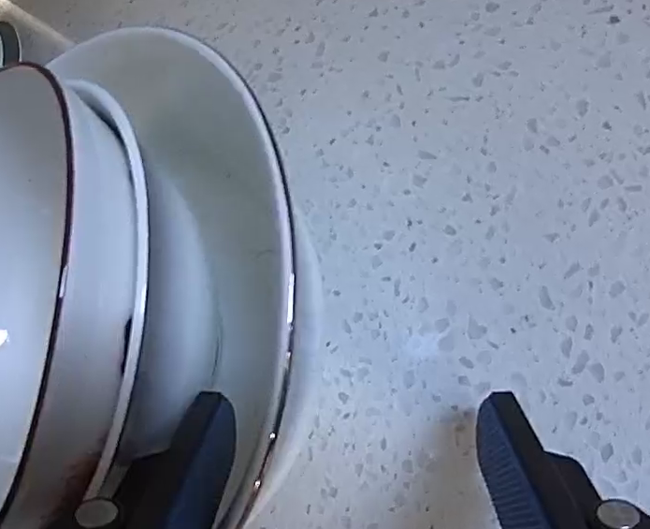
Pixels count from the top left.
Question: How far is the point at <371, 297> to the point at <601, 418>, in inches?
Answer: 2.6 in

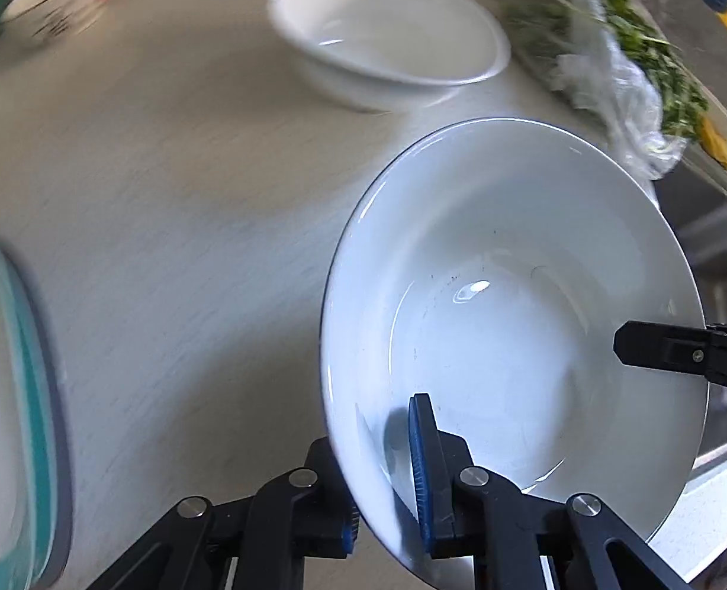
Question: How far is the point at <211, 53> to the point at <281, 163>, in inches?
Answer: 4.4 in

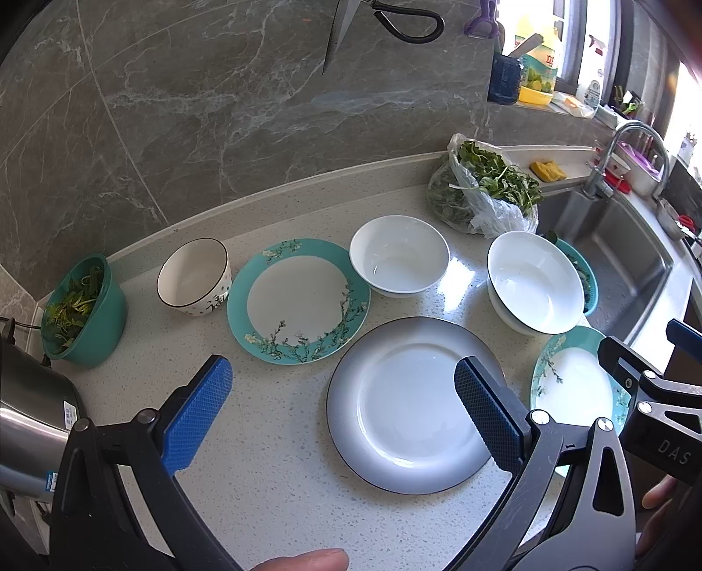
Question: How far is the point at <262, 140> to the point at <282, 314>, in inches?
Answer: 9.6 in

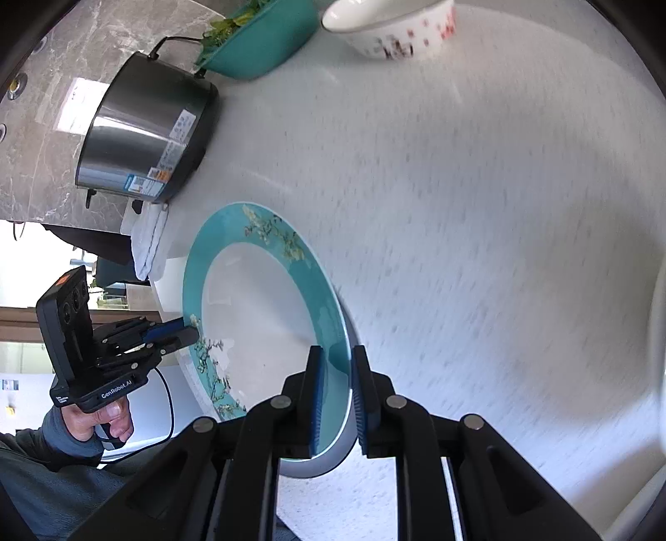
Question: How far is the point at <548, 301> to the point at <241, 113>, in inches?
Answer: 15.7 in

